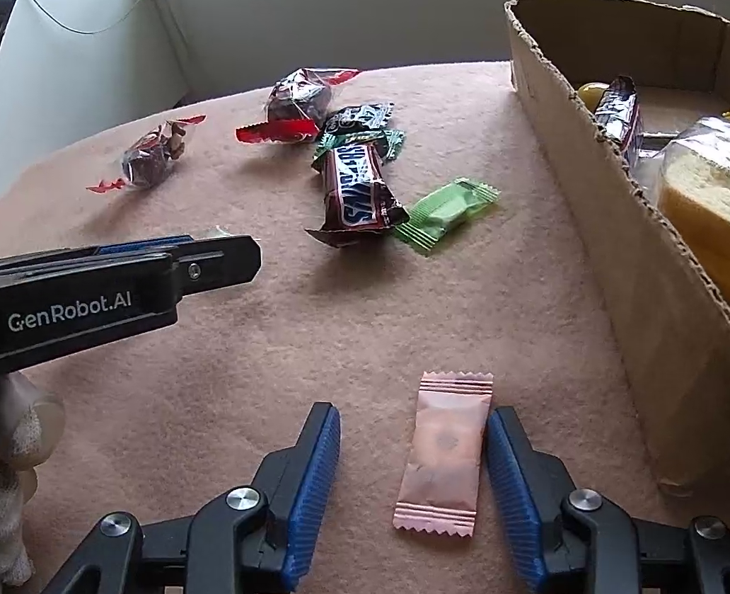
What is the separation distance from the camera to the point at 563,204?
0.570 feet

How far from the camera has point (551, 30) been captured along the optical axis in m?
0.214

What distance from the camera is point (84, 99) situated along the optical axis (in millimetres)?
528

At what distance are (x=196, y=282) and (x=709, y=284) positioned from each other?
0.489 feet

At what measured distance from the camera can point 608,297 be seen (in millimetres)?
130

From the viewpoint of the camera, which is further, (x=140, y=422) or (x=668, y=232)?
(x=140, y=422)

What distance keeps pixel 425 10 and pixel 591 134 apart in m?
0.659

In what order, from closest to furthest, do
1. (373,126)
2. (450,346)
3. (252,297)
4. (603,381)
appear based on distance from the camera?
(603,381) < (450,346) < (252,297) < (373,126)

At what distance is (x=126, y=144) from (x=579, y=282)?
14.56 inches

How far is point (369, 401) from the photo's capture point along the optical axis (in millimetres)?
136

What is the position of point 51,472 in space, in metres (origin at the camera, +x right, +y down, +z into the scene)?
(-0.137, 0.073, 0.140)

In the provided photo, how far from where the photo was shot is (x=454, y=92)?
10.08 inches

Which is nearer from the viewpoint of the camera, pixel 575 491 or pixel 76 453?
pixel 575 491

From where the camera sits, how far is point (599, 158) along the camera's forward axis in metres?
0.103

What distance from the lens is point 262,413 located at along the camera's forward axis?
14.1 centimetres

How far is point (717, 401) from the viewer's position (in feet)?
0.204

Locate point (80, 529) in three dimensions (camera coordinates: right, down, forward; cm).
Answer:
(-11.1, 8.6, 12.2)

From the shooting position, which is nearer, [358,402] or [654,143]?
[358,402]

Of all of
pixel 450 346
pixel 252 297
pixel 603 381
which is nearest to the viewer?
pixel 603 381

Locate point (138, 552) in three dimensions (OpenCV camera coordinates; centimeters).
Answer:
(-4.5, 4.8, 6.5)

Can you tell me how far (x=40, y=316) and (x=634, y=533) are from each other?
12.8cm

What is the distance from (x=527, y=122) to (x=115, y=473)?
0.861 ft

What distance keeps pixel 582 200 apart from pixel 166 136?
0.256 m
